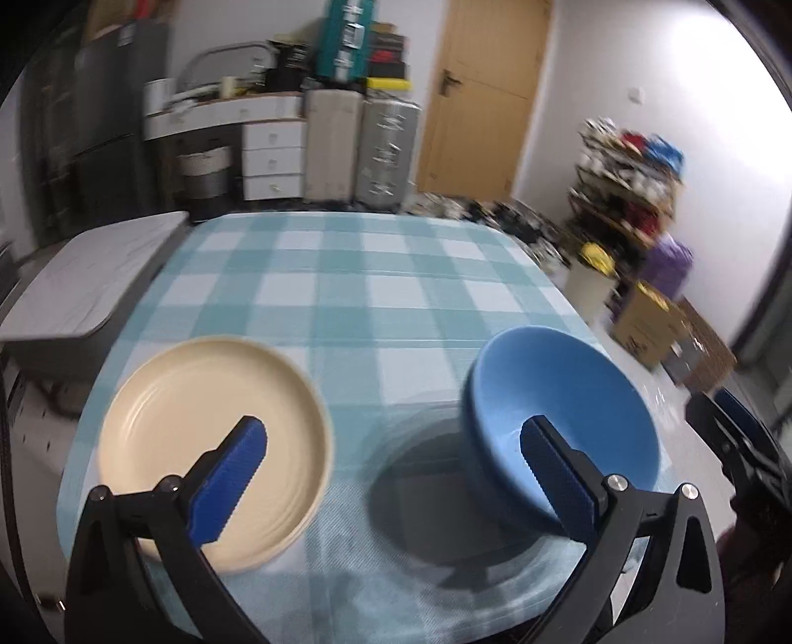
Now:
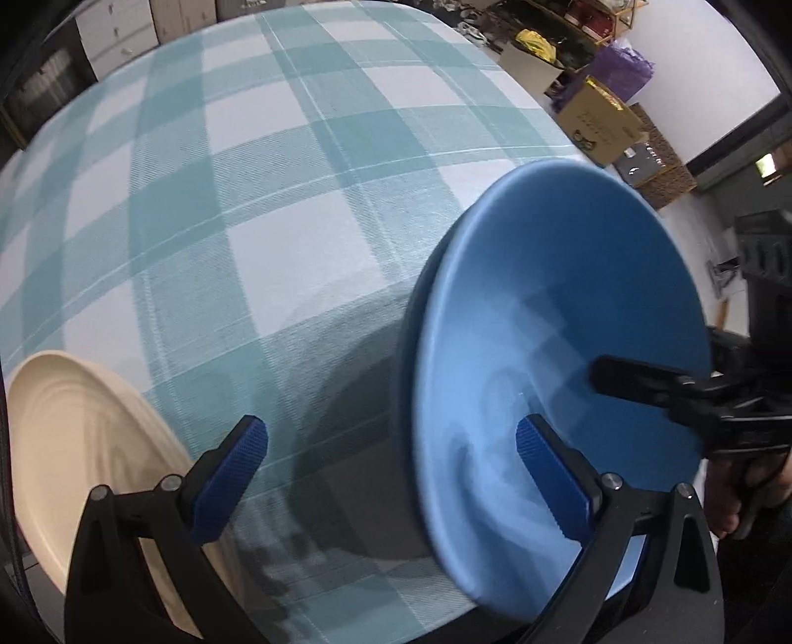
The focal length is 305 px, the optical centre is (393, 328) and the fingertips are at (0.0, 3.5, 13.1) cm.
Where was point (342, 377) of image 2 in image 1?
[426, 435]
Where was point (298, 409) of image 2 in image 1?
[394, 444]
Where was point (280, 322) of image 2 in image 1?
[397, 400]
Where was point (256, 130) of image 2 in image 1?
[397, 302]
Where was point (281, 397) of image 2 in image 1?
[387, 434]
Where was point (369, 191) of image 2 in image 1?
[458, 353]
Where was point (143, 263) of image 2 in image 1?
[318, 343]
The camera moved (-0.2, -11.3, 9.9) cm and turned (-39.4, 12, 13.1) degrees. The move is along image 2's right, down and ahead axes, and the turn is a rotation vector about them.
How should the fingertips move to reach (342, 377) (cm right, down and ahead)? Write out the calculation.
In image 1: (426, 435)
Lens distortion: small
With the camera's turn undone = (426, 435) rotated by (39.4, -12, -13.1) degrees = (358, 215)
Disparity in y = 215 − 377 = -162 px
Pixels from centre = 215 − 328 = -113 px
Depth = (focal length × move down − pixels from centre × move ahead) / disparity = (305 × (-11.3) − (-113) × 9.9) / (-162) = (-3446.5 − (-1118.7)) / (-162) = -2327.8 / (-162) = 14.4 cm
Right of the camera = (x − centre x) × depth / focal length = (342 − 393) × 14.4 / 305 = -2.4 cm
Down from the camera = (y − centre y) × depth / focal length = (377 − 328) × 14.4 / 305 = 2.3 cm
From the fingertips = (right, down, depth) − fingertips = (-2.4, 2.3, 14.4) − (0.0, 3.5, 13.1) = (-2.4, -1.2, 1.3) cm
Between the fingers? no
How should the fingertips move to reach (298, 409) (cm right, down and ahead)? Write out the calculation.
In image 1: (394, 444)
Lens distortion: small
With the camera's turn undone = (394, 444) rotated by (39.4, -12, -13.1) degrees = (329, 231)
Disparity in y = 231 − 409 = -178 px
Pixels from centre = 231 − 328 = -97 px
Depth = (focal length × move down − pixels from centre × move ahead) / disparity = (305 × (-11.3) − (-97) × 9.9) / (-178) = (-3446.5 − (-960.3)) / (-178) = -2486.2 / (-178) = 14.0 cm
Right of the camera ≈ -4.7 cm
Down from the camera ≈ 3.9 cm
From the fingertips = (right, down, depth) − fingertips = (-4.7, 3.9, 14.0) − (0.0, 3.5, 13.1) = (-4.7, 0.4, 0.9) cm
Between the fingers? maybe
